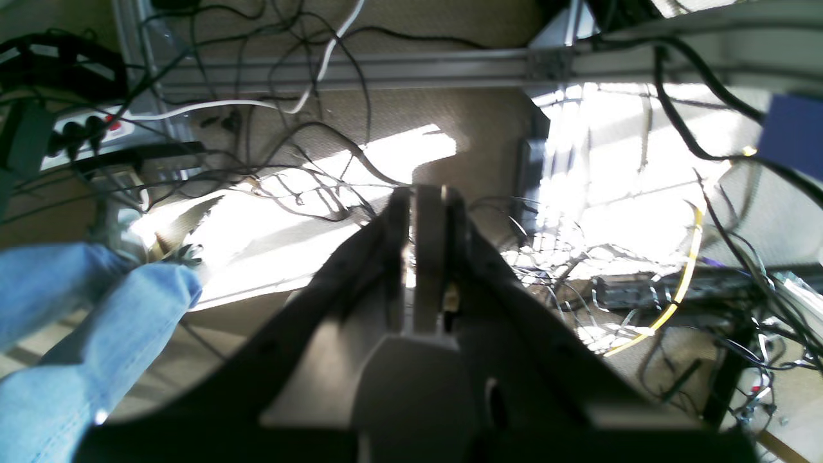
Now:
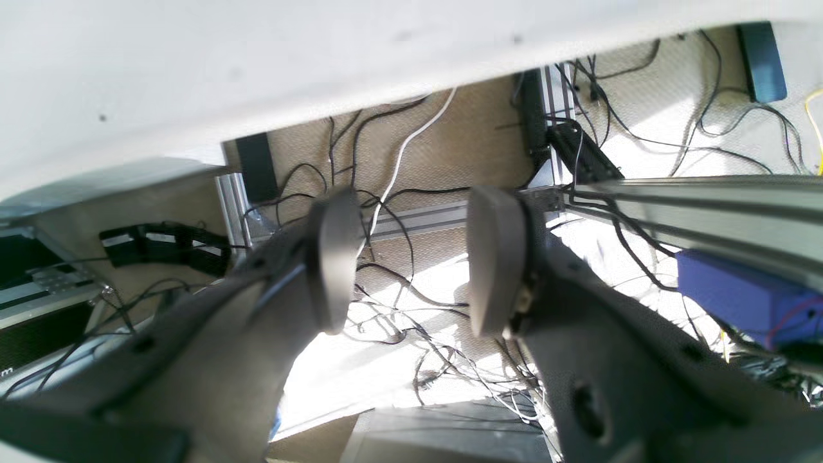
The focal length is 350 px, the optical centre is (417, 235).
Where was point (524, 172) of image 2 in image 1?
[529, 24]
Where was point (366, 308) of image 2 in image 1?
[307, 176]
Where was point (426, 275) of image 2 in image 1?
[383, 145]
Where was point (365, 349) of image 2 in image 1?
[302, 223]
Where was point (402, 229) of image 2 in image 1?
[361, 79]
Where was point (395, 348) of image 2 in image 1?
[337, 226]
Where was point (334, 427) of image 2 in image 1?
[264, 301]
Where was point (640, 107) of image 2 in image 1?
out of view
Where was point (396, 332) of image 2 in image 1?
[340, 208]
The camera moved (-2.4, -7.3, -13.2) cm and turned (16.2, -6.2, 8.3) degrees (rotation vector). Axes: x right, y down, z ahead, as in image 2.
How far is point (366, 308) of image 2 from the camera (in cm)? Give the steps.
In image 1: (307, 176)
Lens distortion: small
Without the rotation = (307, 176) rotated by (-16.2, 6.2, -8.3) degrees = (348, 289)
Disparity in y = 289 - 308 = -19 px
Pixels from centre = 289 - 235 = 54 px
Depth = (focal length · move down - pixels from centre · move ahead) / disparity = (350 · (-7.3) - 54 · (-13.2)) / (-19) = (-2555 - (-712.8)) / (-19) = -1842.2 / (-19) = 97.0 cm
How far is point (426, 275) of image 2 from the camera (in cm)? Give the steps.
In image 1: (383, 145)
Lens distortion: small
Without the rotation = (383, 145) rotated by (-16.2, 6.2, -8.3) degrees = (416, 249)
Disparity in y = 249 - 275 = -26 px
Pixels from centre = 249 - 235 = 14 px
Depth = (focal length · move down - pixels from centre · move ahead) / disparity = (350 · (-7.3) - 14 · (-13.2)) / (-26) = (-2555 - (-184.8)) / (-26) = -2370.2 / (-26) = 91.2 cm
